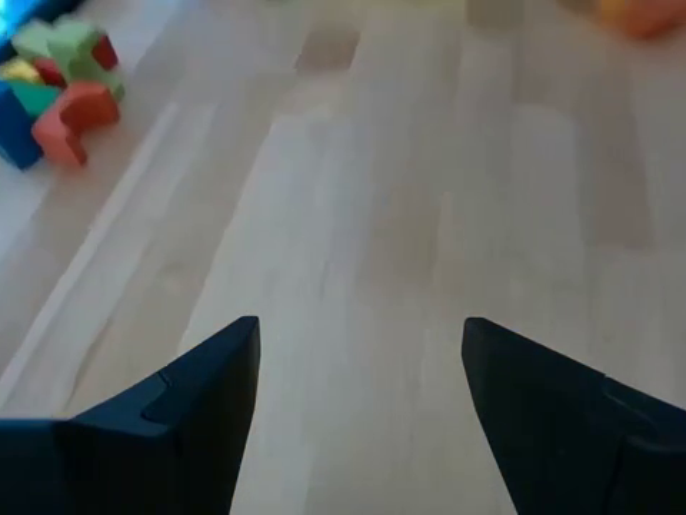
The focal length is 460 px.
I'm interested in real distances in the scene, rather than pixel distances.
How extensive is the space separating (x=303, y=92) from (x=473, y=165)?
0.15 m

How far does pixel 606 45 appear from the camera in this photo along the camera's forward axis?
1.422 feet

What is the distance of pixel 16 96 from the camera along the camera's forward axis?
304 mm

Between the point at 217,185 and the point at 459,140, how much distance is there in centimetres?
18.6

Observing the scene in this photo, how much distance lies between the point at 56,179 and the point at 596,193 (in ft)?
1.29

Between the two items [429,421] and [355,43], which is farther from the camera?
[355,43]

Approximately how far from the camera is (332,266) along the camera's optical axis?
30.0 centimetres

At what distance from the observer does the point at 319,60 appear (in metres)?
0.41

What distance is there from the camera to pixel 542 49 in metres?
0.43

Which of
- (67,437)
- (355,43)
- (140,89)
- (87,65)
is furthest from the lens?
(355,43)

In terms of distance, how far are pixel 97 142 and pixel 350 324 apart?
247 mm

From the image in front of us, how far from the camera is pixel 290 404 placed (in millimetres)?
252

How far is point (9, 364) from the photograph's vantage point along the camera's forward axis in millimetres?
256

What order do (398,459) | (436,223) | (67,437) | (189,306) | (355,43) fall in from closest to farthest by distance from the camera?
(67,437), (398,459), (189,306), (436,223), (355,43)

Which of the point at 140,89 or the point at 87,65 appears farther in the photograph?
the point at 140,89

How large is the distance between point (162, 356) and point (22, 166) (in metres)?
0.20

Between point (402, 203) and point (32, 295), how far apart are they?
0.25m

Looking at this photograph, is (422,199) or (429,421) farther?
(422,199)

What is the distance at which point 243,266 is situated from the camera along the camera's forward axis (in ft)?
0.97

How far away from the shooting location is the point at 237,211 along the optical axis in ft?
1.05

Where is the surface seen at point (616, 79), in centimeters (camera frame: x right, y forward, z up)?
(23.0, 40.8, 15.0)

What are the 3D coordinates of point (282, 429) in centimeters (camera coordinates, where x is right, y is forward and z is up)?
(-3.3, 24.5, -9.2)

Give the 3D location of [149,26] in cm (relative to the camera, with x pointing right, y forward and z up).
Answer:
(-18.7, 43.3, 22.3)
